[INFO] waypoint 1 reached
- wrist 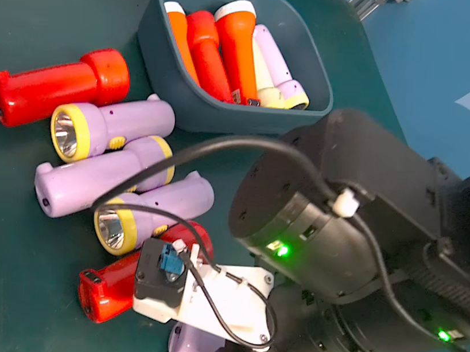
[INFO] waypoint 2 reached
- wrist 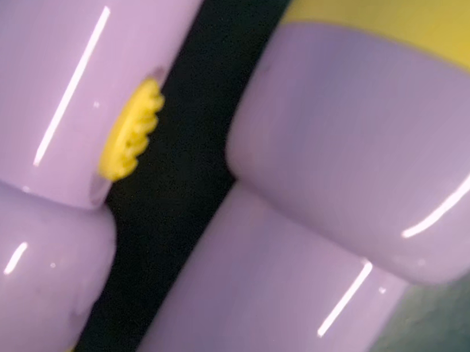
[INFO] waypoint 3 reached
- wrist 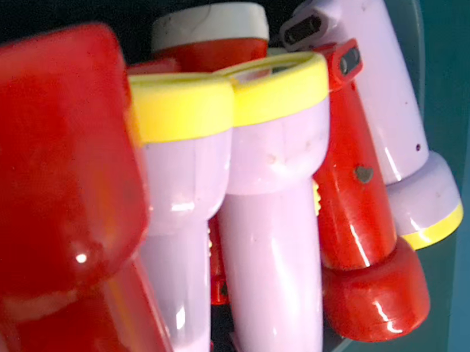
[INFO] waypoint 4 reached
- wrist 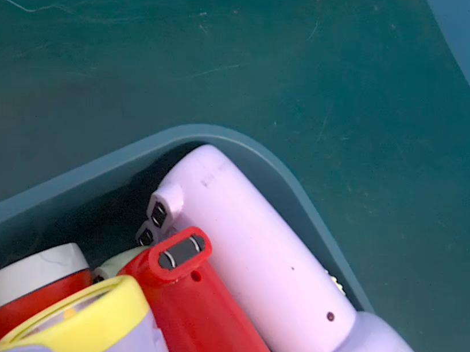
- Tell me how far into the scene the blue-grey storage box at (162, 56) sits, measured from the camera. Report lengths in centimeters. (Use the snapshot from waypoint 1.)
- Somewhere near 39.6 cm.
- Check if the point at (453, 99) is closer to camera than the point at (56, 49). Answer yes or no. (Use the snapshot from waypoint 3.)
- No.
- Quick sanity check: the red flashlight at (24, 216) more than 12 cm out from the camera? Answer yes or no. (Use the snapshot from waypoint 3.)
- No.
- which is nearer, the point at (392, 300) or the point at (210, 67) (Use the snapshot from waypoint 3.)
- It looks like the point at (210, 67) is nearer.
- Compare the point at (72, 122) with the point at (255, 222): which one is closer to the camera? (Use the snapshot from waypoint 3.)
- The point at (72, 122) is closer to the camera.
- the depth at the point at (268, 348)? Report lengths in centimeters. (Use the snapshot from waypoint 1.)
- About 24.5 cm.
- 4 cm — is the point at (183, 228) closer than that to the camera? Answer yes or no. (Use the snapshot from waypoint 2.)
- No.
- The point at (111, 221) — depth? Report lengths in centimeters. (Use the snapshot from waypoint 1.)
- 29.6 cm.
